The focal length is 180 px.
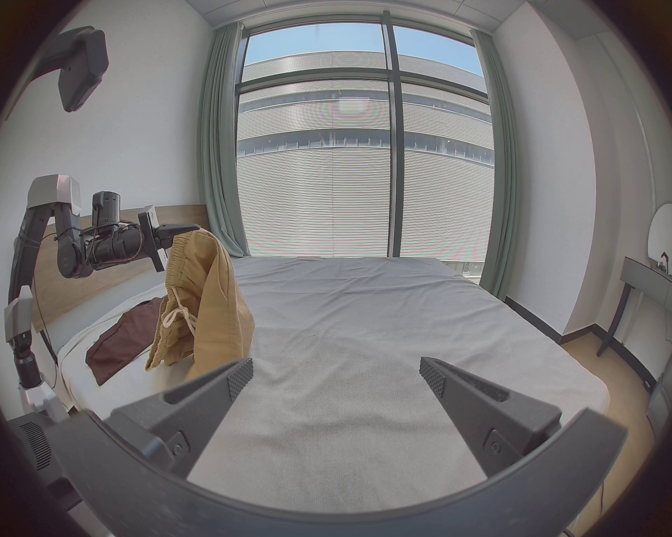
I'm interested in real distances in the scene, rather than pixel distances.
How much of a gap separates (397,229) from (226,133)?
1.637 metres

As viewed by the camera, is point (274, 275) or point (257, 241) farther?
point (257, 241)

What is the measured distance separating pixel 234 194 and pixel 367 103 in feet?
4.589

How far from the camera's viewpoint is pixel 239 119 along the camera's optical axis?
124.5 centimetres

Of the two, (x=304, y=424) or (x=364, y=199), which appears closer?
(x=304, y=424)

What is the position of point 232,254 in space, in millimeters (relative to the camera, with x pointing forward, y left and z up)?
(1414, 870, 123)

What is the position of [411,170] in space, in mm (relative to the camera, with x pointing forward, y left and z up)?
(1292, -622, 802)

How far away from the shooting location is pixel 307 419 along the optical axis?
0.925 ft

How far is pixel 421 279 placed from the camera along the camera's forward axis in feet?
3.150

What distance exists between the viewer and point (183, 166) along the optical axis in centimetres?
108.5

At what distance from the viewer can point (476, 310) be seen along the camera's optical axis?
0.621 m

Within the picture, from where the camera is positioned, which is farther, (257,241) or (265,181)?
(257,241)

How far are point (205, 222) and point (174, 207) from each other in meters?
0.348

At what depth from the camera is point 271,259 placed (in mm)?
1405

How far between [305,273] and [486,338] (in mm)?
932

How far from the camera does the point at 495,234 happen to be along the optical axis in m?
1.244

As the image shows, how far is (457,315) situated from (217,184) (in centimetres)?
180.5

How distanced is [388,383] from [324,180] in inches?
58.34

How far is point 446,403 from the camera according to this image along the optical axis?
0.063 meters

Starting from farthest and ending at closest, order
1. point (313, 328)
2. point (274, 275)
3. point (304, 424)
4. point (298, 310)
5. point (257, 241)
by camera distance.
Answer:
point (257, 241)
point (274, 275)
point (298, 310)
point (313, 328)
point (304, 424)

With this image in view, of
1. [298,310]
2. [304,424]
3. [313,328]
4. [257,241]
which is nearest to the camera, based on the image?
[304,424]

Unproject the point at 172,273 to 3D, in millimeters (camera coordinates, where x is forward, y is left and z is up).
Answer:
(239, 273, -8)

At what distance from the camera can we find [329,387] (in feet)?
1.167
